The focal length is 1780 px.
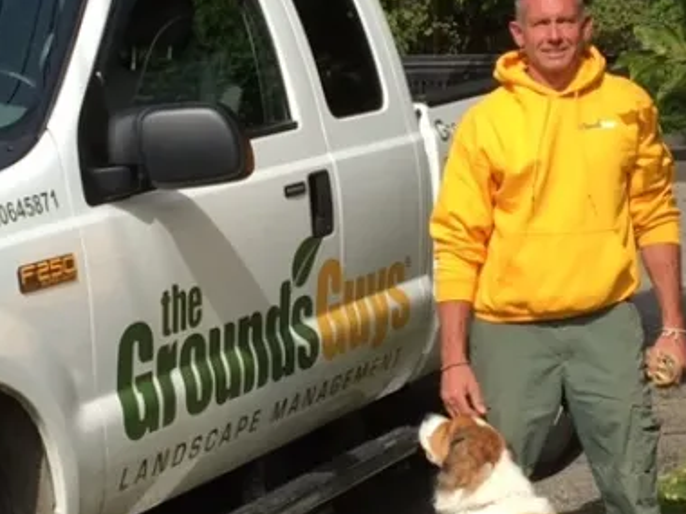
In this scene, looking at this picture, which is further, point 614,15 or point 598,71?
point 614,15

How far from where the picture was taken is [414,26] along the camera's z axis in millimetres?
21210

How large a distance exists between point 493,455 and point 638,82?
1.73 meters

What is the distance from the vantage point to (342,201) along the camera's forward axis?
5276mm

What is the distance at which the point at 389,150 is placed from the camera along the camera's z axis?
5627 mm

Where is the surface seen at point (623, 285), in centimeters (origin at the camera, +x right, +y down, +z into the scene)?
(72, 7, 465)

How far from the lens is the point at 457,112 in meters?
6.33

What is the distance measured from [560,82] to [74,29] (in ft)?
4.03

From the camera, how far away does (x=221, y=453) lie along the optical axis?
483 cm

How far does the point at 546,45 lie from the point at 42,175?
1288 mm

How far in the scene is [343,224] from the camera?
5.29 m

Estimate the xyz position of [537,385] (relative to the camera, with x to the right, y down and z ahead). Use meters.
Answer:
(0.51, 0.34, 4.71)

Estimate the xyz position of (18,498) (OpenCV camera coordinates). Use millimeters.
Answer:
(-763, 570, 4169)

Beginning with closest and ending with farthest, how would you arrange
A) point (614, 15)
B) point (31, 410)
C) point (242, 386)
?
point (31, 410)
point (242, 386)
point (614, 15)

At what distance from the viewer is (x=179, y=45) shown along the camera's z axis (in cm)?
492

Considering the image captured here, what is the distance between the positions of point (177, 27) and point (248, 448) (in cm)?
119

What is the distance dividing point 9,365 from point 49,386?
0.53ft

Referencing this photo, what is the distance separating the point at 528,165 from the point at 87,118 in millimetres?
1103

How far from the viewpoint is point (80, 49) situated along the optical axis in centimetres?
440

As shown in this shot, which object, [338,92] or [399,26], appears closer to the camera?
[338,92]

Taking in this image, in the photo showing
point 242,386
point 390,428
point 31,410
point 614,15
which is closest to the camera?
point 31,410

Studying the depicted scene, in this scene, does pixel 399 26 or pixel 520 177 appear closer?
pixel 520 177

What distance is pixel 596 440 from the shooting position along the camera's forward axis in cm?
475
